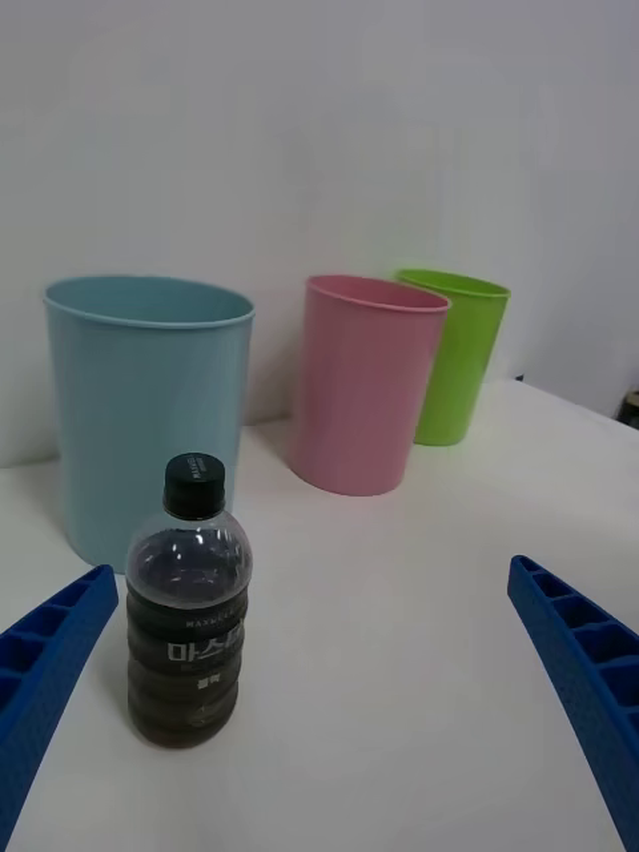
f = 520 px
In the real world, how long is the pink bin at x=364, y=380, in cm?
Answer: 27 cm
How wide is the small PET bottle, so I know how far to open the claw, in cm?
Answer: 6 cm
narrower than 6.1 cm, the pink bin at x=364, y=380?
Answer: No
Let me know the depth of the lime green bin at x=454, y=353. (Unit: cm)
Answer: 68 cm
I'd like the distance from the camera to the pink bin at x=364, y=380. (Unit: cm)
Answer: 54 cm
